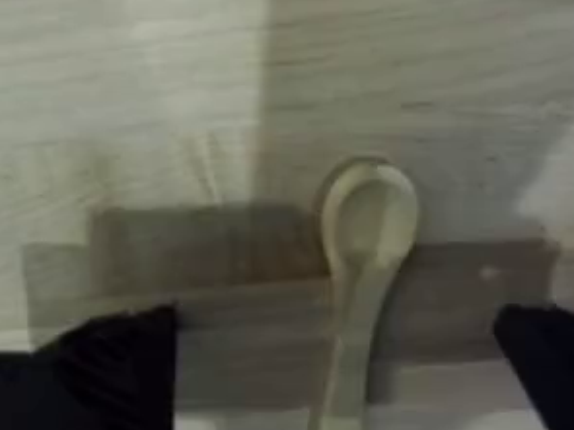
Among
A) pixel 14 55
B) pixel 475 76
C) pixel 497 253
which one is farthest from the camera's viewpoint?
pixel 497 253

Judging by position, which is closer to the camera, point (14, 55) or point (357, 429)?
point (14, 55)

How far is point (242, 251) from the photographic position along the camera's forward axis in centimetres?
19.7

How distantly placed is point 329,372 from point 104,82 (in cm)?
10.6

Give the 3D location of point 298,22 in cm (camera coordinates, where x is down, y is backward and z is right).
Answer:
(-4.6, -17.6, 0.2)

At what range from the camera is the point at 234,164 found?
0.613ft

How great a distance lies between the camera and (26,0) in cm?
16.4

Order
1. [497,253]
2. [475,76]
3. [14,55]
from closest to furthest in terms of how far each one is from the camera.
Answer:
1. [14,55]
2. [475,76]
3. [497,253]

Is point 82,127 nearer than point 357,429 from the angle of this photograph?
Yes

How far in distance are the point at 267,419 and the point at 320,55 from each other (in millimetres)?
111

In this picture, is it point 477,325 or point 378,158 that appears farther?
point 477,325

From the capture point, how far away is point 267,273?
200mm

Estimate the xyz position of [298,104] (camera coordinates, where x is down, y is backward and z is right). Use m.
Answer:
(-0.028, -0.184, 0.002)

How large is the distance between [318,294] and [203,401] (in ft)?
0.161

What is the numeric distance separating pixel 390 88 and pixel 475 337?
0.081 m

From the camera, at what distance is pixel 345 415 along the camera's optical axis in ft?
0.718

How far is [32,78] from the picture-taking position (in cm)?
17.0

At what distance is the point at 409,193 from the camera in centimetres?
19.4

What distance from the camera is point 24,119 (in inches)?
6.83

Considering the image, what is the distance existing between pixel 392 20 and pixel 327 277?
0.228 ft

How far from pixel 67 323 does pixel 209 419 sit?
0.055m

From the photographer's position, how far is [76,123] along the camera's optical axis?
0.176 m

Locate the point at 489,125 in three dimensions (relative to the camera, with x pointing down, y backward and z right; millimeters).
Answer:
(-22, -194, 51)
